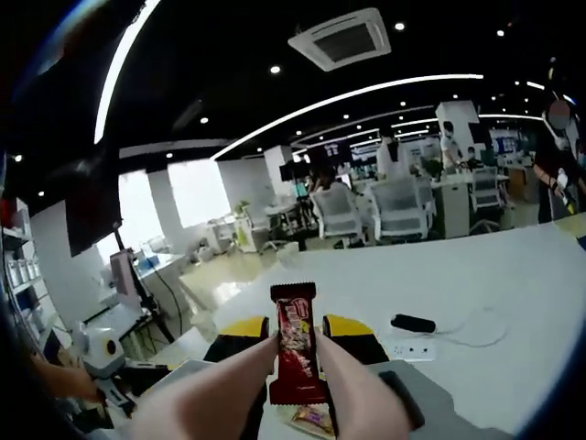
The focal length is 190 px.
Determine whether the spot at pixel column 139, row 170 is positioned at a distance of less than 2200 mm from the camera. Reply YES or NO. NO
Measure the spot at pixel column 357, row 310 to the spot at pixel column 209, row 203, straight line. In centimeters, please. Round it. approximately 523 cm
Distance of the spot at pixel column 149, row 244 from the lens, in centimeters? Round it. approximately 349 cm
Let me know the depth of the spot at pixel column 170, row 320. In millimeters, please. approximately 1965 mm
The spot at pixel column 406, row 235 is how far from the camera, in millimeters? approximately 1501 mm
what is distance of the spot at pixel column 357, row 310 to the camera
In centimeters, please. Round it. approximately 50 cm
